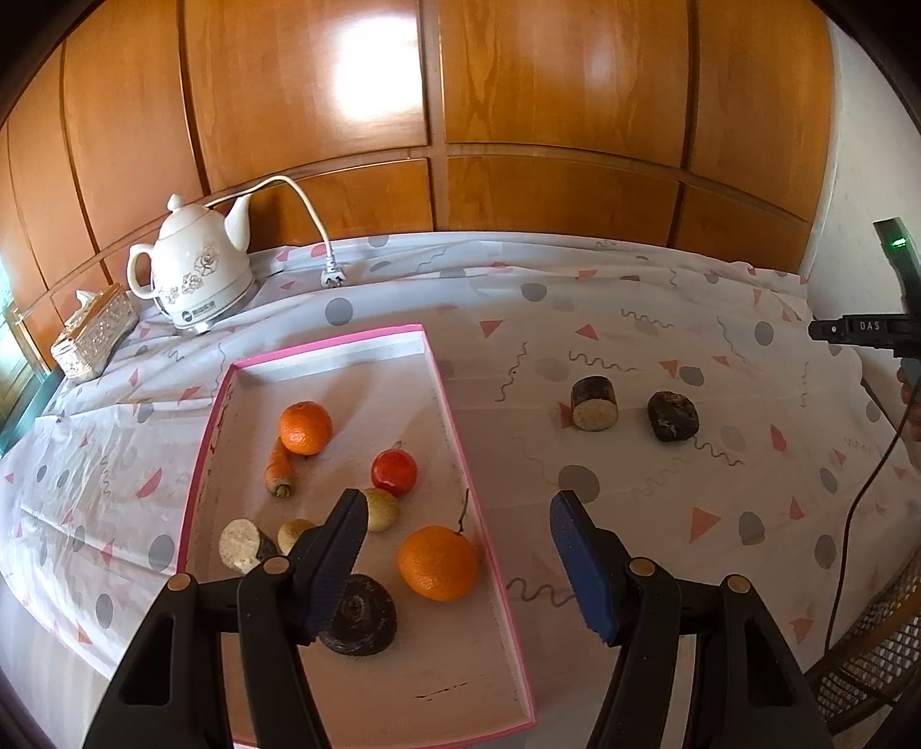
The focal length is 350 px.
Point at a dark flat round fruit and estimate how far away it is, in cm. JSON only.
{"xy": [362, 617], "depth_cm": 14.6}
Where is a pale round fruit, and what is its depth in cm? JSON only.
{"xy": [380, 509], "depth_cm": 19.1}
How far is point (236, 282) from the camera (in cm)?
40.6
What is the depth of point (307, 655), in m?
0.14
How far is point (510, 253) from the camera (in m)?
0.46
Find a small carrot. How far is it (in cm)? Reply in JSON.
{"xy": [279, 470], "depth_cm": 21.2}
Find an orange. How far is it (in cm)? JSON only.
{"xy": [438, 562], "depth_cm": 15.6}
